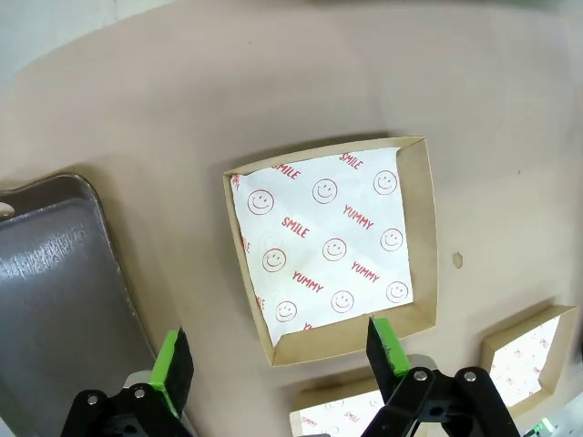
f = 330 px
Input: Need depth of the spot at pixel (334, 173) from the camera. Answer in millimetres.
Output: Somewhere near 224 mm.
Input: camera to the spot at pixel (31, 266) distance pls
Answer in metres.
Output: Close to 0.224 m.
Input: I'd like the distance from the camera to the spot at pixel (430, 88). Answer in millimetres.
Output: Close to 221 mm.
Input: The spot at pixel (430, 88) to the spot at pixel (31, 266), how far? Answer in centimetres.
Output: About 35.9 cm.
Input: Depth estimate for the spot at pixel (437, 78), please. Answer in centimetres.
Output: 22.0 cm from the camera.
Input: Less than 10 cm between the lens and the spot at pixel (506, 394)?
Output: no
